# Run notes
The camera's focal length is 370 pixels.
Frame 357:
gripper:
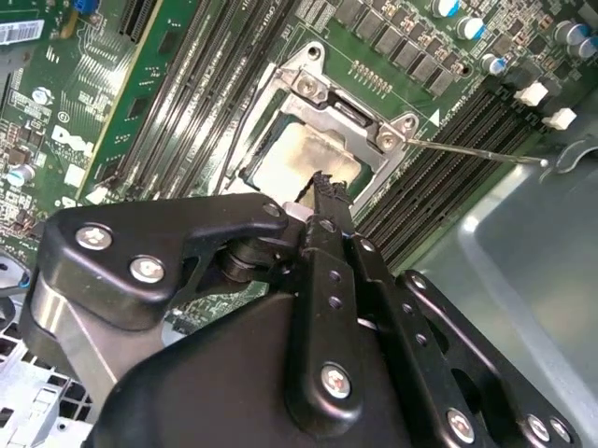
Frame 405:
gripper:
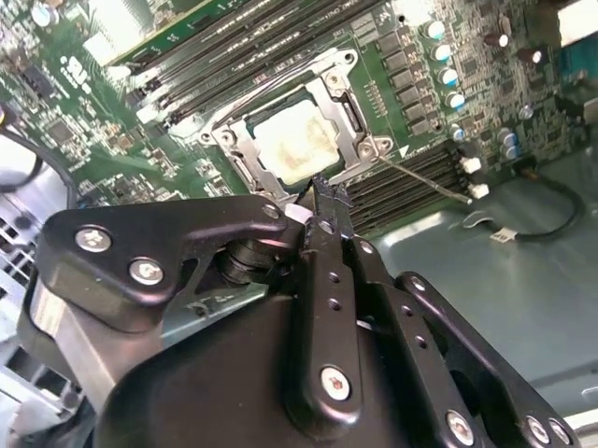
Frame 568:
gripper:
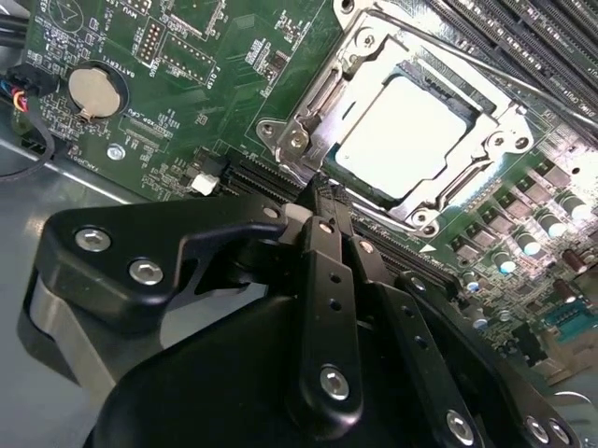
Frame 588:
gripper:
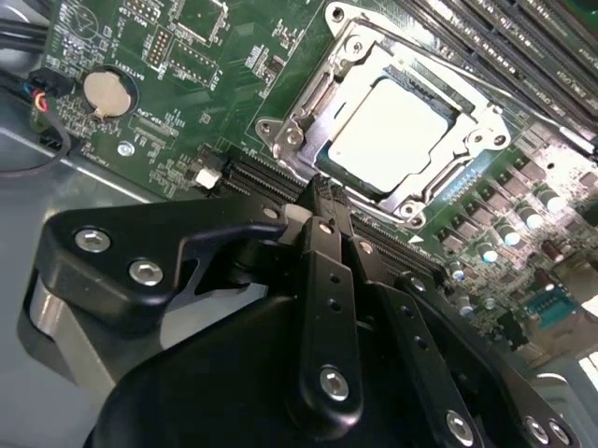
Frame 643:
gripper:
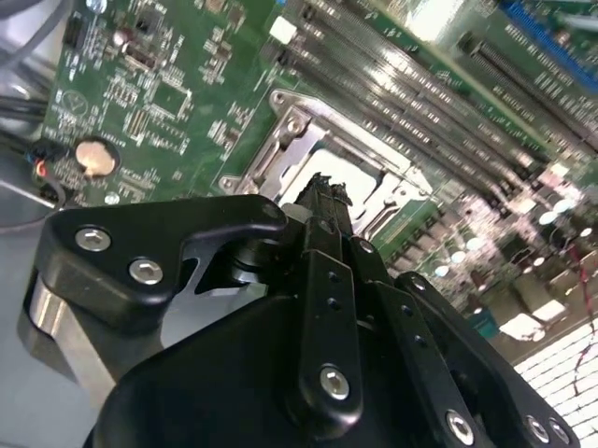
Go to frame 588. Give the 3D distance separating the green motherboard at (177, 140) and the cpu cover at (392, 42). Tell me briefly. About 10.5 cm.
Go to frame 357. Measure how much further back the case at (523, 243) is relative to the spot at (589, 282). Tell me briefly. Something like 3.3 cm.
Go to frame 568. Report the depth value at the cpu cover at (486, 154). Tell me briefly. 15.9 cm.
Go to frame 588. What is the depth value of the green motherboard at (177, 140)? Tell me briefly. Roughly 17.7 cm.
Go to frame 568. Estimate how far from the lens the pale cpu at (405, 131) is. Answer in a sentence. It's 14.8 cm away.
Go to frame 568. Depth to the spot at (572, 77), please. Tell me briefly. Close to 14.0 cm.
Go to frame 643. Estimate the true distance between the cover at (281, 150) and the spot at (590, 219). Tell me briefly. approx 18.4 cm
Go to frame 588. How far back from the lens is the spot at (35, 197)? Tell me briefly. Maybe 15.4 cm.
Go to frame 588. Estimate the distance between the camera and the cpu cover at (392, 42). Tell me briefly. Estimated at 14.7 cm.
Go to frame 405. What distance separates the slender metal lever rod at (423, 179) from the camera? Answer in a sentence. The slender metal lever rod at (423, 179) sits about 23.8 cm away.
